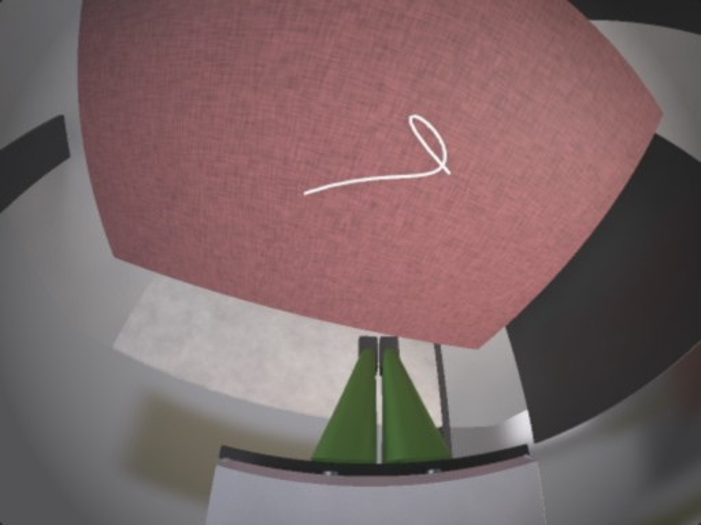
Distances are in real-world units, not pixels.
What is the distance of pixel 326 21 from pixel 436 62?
11.8cm

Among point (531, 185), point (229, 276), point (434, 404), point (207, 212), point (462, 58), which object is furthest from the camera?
point (434, 404)

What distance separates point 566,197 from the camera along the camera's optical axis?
29.5cm

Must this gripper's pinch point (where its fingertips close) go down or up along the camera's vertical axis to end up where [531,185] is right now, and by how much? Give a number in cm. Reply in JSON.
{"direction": "up", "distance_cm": 14.0}

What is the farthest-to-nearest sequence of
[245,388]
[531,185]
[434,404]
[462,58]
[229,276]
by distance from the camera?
[434,404], [245,388], [229,276], [531,185], [462,58]

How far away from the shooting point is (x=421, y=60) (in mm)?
215

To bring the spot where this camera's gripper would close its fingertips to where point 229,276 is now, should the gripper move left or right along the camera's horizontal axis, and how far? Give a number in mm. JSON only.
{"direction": "left", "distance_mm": 228}

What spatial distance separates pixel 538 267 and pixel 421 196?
258 mm

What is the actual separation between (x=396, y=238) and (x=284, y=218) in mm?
157

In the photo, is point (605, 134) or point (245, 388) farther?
point (245, 388)

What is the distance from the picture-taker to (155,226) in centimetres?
37.9

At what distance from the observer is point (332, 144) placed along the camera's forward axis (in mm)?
286

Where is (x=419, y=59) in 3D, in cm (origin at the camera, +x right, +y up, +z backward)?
(7.0, 20.5, -21.4)

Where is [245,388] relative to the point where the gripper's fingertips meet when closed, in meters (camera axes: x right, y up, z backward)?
(-0.256, -0.255, -0.421)

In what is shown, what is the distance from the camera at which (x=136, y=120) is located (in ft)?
0.836

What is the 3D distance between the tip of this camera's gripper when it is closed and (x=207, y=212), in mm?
341

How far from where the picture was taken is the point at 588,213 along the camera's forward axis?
0.305m

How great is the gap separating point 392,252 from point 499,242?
16.3cm

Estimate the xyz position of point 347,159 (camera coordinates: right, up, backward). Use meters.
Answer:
(-0.004, 0.119, -0.298)

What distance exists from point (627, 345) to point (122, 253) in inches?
39.80

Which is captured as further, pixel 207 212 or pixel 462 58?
pixel 207 212

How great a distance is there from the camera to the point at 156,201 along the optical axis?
346mm

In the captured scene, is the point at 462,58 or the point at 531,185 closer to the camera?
the point at 462,58

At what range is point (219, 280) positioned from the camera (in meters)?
0.459

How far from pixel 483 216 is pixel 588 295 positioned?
1.186ft

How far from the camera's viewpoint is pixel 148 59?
0.656 feet

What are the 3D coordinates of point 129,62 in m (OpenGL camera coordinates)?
(-0.285, 0.259, -0.196)
